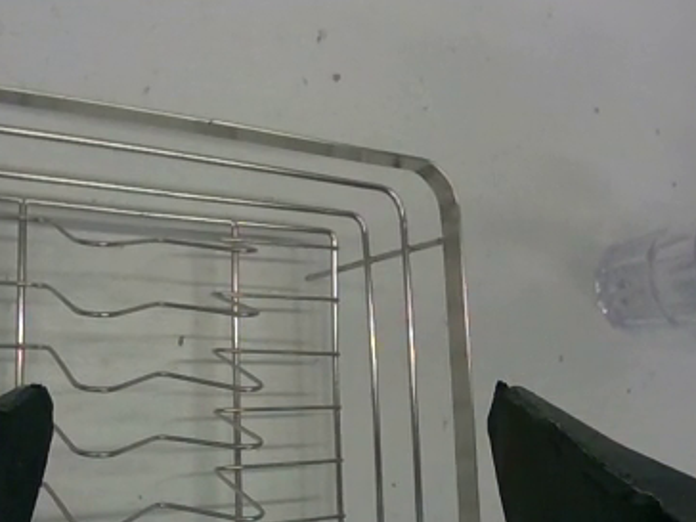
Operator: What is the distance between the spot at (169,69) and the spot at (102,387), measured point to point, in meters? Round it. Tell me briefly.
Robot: The Euclidean distance from the spot at (169,69) to the spot at (102,387) measures 0.18 meters.
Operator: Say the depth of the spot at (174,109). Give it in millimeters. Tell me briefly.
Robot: From the lens, the spot at (174,109) is about 424 millimeters away.
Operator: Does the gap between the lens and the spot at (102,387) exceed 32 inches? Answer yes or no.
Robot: No
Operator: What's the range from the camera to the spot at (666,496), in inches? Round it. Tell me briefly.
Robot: The spot at (666,496) lies at roughly 4 inches from the camera.
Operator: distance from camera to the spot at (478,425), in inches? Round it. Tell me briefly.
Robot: The camera is separated from the spot at (478,425) by 19 inches.
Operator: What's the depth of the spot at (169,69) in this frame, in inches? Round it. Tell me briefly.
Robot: The camera sees the spot at (169,69) at a depth of 17 inches.
